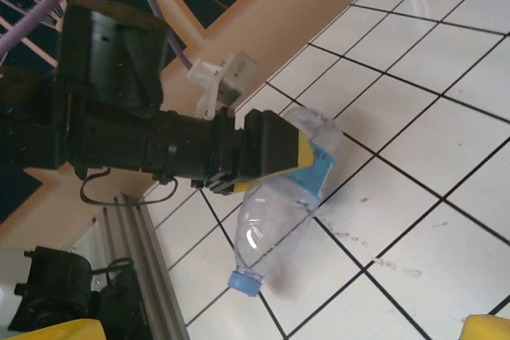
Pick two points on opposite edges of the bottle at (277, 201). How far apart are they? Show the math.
Actual span ≈ 7.2 cm
Edges: (250, 188), (311, 217)
Span in the image = √((311 - 250)² + (217 - 188)²) = 68 px
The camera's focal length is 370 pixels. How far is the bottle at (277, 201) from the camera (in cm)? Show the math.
Depth = focal length · actual span / span in the image = 370 · 7.2 / 68 = 39.2 cm
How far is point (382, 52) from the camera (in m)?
0.514
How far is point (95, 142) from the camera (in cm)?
25.8
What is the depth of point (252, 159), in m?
0.311
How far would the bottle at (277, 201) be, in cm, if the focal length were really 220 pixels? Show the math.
Depth = focal length · actual span / span in the image = 220 · 7.2 / 68 = 23.3 cm
